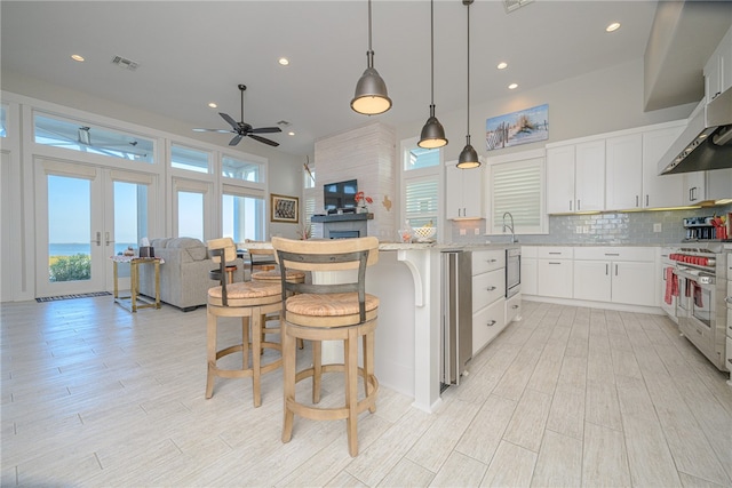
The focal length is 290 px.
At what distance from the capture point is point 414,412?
4.94ft

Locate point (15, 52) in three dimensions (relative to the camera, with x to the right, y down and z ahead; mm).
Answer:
(-4737, -2597, 3865)

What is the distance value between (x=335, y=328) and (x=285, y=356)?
11.2 inches

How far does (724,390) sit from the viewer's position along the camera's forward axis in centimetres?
169

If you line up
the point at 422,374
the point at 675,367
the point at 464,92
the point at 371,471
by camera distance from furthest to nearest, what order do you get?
1. the point at 464,92
2. the point at 675,367
3. the point at 422,374
4. the point at 371,471

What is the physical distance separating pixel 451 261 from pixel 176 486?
155cm

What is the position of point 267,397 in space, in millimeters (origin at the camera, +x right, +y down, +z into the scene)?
(-577, 894, 1668)

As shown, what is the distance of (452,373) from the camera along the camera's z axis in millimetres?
1663

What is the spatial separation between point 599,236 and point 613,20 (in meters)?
2.65

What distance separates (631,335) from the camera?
271cm

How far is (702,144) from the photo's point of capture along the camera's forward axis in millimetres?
2197

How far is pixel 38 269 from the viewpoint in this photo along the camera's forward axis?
457 centimetres

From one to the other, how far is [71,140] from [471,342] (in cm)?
695

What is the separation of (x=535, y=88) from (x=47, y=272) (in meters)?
8.55

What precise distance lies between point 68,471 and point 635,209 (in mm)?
5537

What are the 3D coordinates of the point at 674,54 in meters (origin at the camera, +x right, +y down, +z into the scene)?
(3.01, -1.85, 2.79)

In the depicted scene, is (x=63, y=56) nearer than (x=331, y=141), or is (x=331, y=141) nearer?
(x=63, y=56)

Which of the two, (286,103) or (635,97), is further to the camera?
(286,103)

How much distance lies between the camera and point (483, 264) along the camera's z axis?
7.11 ft

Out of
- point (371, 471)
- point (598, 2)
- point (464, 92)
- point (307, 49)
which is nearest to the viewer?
point (371, 471)

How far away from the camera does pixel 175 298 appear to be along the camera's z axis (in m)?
3.77

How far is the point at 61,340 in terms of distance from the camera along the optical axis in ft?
8.60

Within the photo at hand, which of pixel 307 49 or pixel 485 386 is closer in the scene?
pixel 485 386
